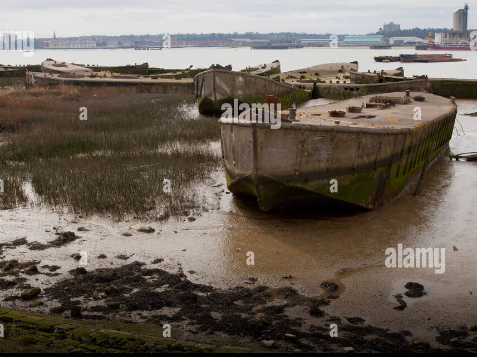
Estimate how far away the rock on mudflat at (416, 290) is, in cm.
825.8
